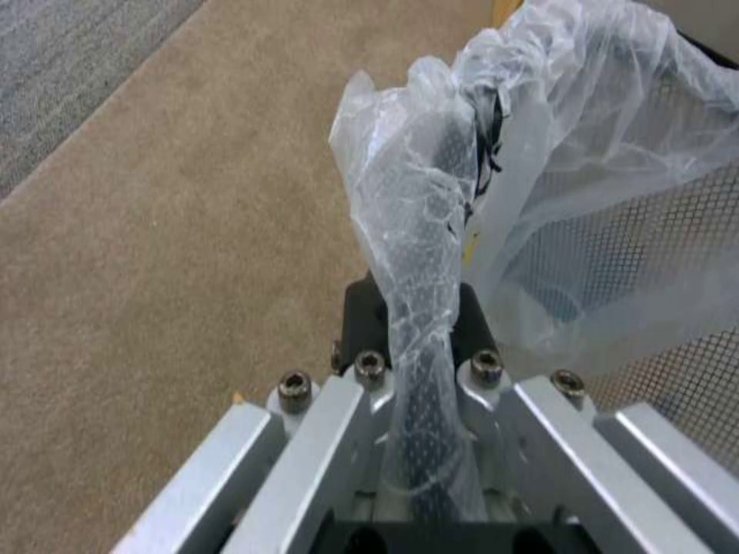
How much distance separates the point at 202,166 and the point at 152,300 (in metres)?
0.166

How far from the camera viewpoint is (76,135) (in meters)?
0.480

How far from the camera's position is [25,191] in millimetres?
428

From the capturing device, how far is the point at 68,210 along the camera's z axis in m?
0.432

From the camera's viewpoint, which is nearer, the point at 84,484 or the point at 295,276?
the point at 84,484

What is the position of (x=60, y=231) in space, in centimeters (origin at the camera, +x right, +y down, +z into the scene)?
(-35.5, -4.1, 41.9)

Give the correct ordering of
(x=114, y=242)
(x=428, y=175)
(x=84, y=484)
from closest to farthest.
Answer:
1. (x=428, y=175)
2. (x=84, y=484)
3. (x=114, y=242)

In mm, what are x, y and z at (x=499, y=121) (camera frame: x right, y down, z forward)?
(44, -41, 130)

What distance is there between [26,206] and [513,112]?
0.531 metres

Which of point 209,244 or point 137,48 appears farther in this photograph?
point 137,48

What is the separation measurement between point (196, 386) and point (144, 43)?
45.9 cm

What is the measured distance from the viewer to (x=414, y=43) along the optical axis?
2.626ft

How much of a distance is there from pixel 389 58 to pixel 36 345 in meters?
0.655

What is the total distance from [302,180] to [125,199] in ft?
0.735

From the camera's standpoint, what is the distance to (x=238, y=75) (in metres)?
0.610

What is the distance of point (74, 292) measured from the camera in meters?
0.393

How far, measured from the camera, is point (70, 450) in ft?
1.093

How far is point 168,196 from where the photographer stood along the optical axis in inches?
18.73

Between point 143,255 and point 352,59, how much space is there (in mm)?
464

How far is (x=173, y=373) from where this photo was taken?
38.5cm

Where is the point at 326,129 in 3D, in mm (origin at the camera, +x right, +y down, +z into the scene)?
(-75, -182, 606)

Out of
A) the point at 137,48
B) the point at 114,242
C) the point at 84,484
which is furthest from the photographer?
the point at 137,48

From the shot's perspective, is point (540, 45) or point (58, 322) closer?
point (540, 45)
